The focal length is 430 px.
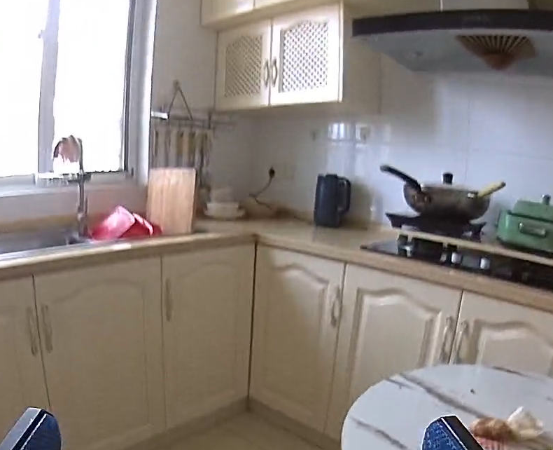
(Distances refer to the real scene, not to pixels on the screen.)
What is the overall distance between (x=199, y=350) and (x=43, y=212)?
830 mm

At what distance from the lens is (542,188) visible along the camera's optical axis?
158.7 centimetres

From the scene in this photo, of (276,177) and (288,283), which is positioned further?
(276,177)

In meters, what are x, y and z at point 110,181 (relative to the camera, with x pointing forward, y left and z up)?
(1.833, 0.698, 0.198)

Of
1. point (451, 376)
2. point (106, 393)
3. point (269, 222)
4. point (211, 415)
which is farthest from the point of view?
point (269, 222)

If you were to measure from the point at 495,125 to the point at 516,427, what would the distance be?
1.550 meters

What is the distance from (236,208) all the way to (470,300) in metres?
1.155

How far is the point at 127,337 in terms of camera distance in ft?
4.473

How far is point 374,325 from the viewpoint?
1.493 meters

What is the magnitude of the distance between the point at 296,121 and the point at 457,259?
50.92 inches

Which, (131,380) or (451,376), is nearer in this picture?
(451,376)

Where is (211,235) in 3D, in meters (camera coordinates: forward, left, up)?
(1.616, 0.234, -0.035)

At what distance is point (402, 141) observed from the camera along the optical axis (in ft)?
6.572

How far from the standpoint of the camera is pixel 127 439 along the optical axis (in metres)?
1.383

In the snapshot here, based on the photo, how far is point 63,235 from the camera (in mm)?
1527

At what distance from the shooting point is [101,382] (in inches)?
51.03

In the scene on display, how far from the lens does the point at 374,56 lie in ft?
6.550

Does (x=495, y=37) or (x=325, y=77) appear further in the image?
(x=325, y=77)

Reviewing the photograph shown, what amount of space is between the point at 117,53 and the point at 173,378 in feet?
5.086

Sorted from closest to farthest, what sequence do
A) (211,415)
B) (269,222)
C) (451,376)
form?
(451,376)
(211,415)
(269,222)

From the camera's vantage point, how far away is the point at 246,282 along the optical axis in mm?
1767

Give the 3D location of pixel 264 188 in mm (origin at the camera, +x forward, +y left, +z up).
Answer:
(2516, 62, 205)

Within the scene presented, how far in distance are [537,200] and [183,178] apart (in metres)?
1.434
